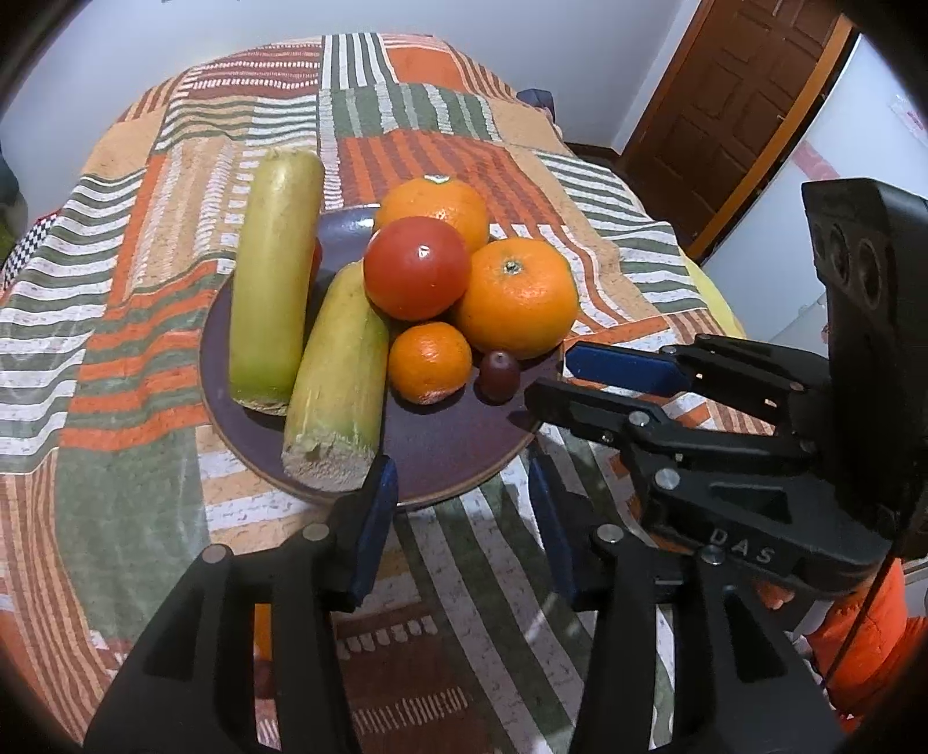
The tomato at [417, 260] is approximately 4cm in width.
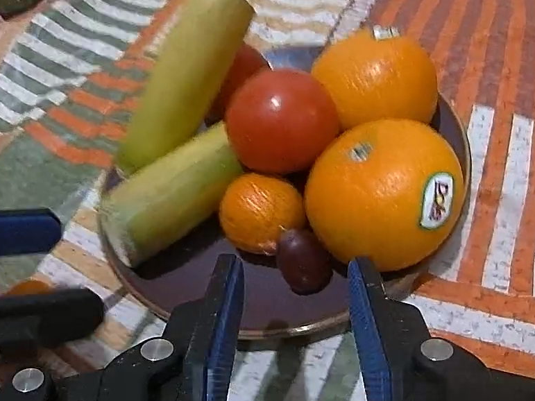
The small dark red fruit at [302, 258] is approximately 2cm in width.
